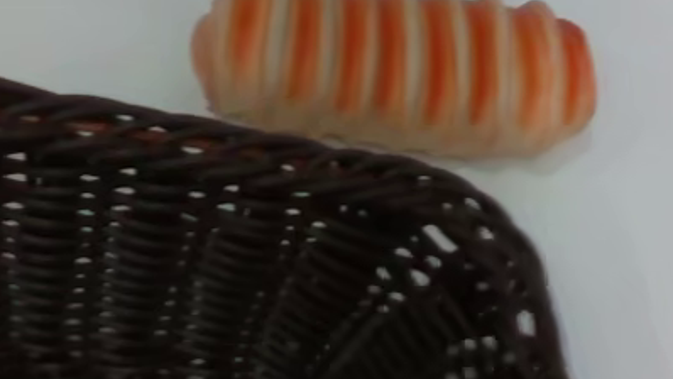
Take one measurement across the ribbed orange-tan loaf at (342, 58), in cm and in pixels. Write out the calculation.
Physical size ≈ 14.3 cm
Endpoints: (192, 40), (596, 89)
Apparent size = sqrt((596 - 192)^2 + (89 - 40)^2) = 407 px
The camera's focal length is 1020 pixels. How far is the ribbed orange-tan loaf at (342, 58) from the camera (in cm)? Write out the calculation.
Distance = focal length * physical size / apparent size = 1020 * 14.3 / 407 = 35.8 cm
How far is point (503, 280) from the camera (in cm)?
23.8
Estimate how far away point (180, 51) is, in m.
0.373
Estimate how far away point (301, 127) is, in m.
0.344
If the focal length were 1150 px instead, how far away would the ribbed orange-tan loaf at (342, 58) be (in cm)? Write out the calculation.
Distance = focal length * physical size / apparent size = 1150 * 14.3 / 407 = 40.4 cm
